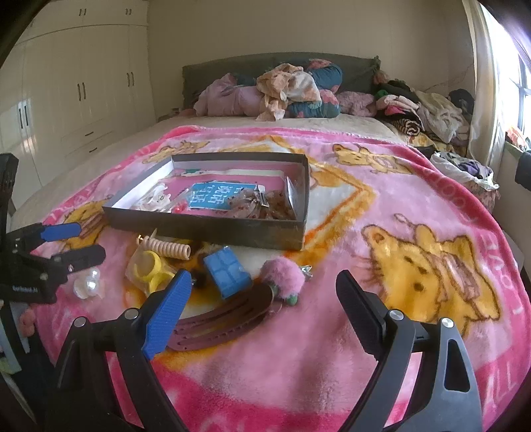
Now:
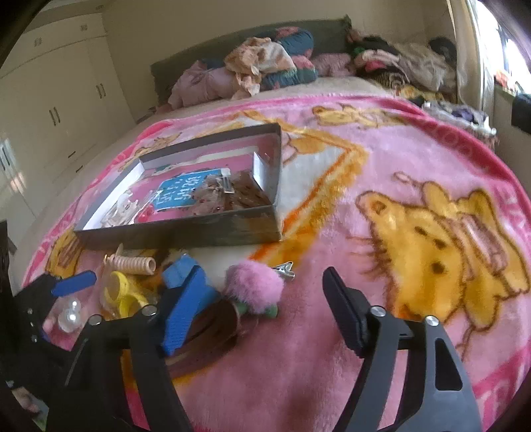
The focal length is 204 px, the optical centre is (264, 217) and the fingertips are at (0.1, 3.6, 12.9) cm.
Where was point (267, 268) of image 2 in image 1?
[296, 265]
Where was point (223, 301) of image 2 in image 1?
[260, 285]
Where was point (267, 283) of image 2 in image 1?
[296, 275]
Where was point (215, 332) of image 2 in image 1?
[246, 311]
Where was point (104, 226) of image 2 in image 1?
[136, 209]
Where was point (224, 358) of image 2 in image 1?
[248, 334]
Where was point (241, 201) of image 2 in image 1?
[273, 214]
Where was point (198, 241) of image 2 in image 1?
[234, 240]
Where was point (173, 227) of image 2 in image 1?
[205, 225]
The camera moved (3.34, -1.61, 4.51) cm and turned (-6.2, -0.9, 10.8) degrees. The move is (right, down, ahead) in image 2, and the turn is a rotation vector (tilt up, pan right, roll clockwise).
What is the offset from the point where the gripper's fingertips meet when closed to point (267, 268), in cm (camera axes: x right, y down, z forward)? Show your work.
Match in image 1: (296, 265)
Lens distortion: small
Corrected for the turn = (296, 265) rotated by (6.2, 0.9, -10.8) degrees = (305, 235)
Disparity in x = 305 − 267 = 38 px
Pixels from centre = 305 − 264 = 41 px
Depth = (focal length × move right − pixels from centre × move ahead) / disparity = (204 × 3.34 − 41 × 4.51) / 38 = (681.36 − 184.91) / 38 = 496.45 / 38 = 13.1 cm
Right of the camera = (x − centre x) × depth / focal length = (267 − 264) × 13.1 / 204 = 0.2 cm
Down from the camera = (y − centre y) × depth / focal length = (268 − 217) × 13.1 / 204 = 3.3 cm
From the fingertips = (right, down, depth) − fingertips = (0.2, 3.3, 13.1) − (0.1, 3.6, 12.9) = (0.1, -0.3, 0.2) cm
If I closed now, would that point be between the fingertips? yes
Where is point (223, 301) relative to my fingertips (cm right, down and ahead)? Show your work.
Match in image 1: (260, 285)
Lens distortion: small
Corrected for the turn = (260, 285) rotated by (6.2, 0.9, -10.8) degrees = (274, 261)
Disparity in x = 274 − 223 = 51 px
Pixels from centre = 274 − 264 = 10 px
Depth = (focal length × move right − pixels from centre × move ahead) / disparity = (204 × 3.34 − 10 × 4.51) / 51 = (681.36 − 45.1) / 51 = 636.26 / 51 = 12.5 cm
Right of the camera ≈ -2.7 cm
Down from the camera ≈ 5.6 cm
From the fingertips = (right, down, depth) − fingertips = (-2.7, 5.6, 12.5) − (0.1, 3.6, 12.9) = (-2.8, 2.0, -0.4) cm
If I closed now, would that point be between the fingertips? maybe
